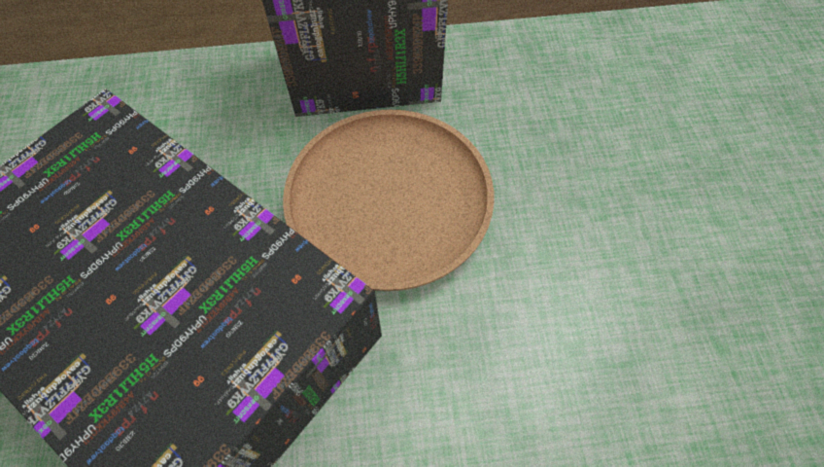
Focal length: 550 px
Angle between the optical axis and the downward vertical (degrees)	28
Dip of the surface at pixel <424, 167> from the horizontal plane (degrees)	0
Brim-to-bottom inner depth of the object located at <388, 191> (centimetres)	1.3
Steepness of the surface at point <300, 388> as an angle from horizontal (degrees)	90
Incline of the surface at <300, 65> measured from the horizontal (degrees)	90
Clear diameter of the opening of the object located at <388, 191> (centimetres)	13.3
